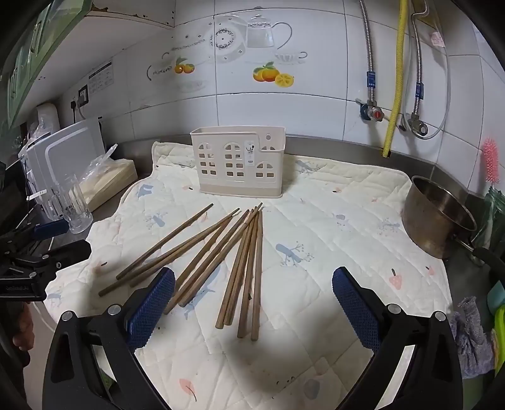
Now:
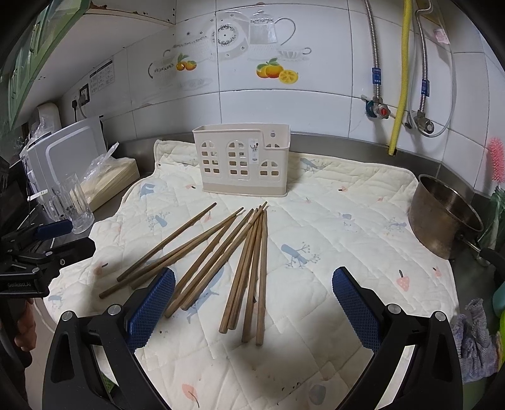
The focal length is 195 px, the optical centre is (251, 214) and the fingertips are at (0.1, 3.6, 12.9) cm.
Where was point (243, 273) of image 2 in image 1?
[239, 272]
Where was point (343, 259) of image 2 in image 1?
[337, 258]
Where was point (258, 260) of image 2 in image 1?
[253, 259]
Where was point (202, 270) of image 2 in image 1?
[199, 268]
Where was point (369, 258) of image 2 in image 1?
[362, 257]
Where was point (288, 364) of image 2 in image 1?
[283, 359]
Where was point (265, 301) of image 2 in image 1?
[259, 298]
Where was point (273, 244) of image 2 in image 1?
[268, 243]
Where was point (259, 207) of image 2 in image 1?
[255, 208]
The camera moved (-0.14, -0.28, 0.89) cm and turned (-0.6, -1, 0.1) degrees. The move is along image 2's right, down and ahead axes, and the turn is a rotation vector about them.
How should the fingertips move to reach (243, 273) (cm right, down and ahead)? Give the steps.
Same point in image 1: (239, 272)
Lens distortion: small
Without the rotation = (239, 272) rotated by (0.6, 1, -0.1) degrees = (243, 270)
Parallax in y = 270 - 273 = -3 px, too small to triangulate
Depth ≈ 24.3 cm
Right of the camera ≈ -1.0 cm
Down from the camera ≈ 7.7 cm
Offset = (right, down, depth) - fingertips = (-1.0, 7.7, 24.3) - (0.1, 3.6, 12.9) = (-1.1, 4.1, 11.4) cm
Between the fingers? no
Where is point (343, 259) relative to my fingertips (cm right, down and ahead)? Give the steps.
Same point in image 1: (337, 258)
Lens distortion: too large to triangulate
Depth ≈ 25.9 cm
Right of the camera ≈ 13.6 cm
Down from the camera ≈ 6.6 cm
Offset = (right, down, depth) - fingertips = (13.6, 6.6, 25.9) - (0.1, 3.6, 12.9) = (13.5, 3.0, 13.0) cm
Between the fingers? no
